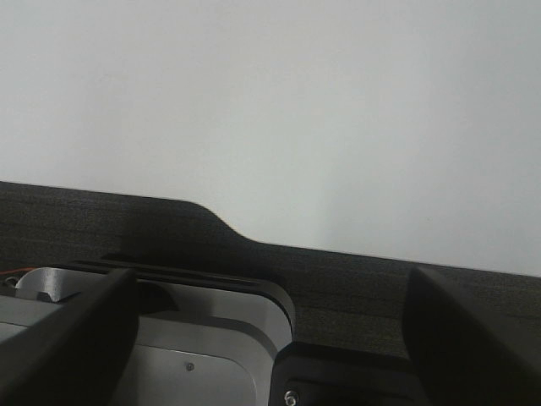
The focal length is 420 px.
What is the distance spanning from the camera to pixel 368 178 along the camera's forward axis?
302 mm

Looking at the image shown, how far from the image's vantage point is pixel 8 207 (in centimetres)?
123.1

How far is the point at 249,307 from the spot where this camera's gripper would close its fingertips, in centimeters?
67.3

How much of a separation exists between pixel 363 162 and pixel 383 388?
0.482ft

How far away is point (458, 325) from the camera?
9.2 centimetres

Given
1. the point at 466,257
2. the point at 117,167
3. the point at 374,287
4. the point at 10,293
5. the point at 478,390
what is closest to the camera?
the point at 478,390

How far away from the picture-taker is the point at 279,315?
2.500 feet

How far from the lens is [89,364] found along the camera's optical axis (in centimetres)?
9.0

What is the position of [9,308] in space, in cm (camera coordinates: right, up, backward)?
(-35.0, -16.1, -57.3)

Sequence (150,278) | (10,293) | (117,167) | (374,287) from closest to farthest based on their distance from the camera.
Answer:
(117,167) → (10,293) → (150,278) → (374,287)

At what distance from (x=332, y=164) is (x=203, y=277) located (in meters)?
0.60

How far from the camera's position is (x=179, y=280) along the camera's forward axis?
0.80 metres

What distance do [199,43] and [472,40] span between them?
193mm

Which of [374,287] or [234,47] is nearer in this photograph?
[234,47]

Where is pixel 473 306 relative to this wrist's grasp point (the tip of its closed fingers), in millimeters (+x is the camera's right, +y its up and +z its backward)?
(45, 5, 26)

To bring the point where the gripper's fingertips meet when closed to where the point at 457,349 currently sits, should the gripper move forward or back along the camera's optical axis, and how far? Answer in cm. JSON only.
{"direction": "back", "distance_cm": 2.8}

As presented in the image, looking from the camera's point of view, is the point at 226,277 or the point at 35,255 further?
the point at 35,255

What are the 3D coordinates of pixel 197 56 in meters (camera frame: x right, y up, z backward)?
(-0.055, 0.099, -0.317)

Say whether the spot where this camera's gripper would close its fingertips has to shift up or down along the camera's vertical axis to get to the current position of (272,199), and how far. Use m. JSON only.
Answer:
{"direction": "up", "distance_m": 0.023}

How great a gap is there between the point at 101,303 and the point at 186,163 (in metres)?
0.23

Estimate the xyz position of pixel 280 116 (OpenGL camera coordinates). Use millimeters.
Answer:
(7, 53, -309)

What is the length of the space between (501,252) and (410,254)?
0.196ft

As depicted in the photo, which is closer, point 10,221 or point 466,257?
point 466,257

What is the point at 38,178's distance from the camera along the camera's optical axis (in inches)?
13.14

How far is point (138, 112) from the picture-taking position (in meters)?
0.32

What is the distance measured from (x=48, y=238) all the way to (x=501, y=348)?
1338mm

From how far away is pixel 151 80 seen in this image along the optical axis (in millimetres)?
321
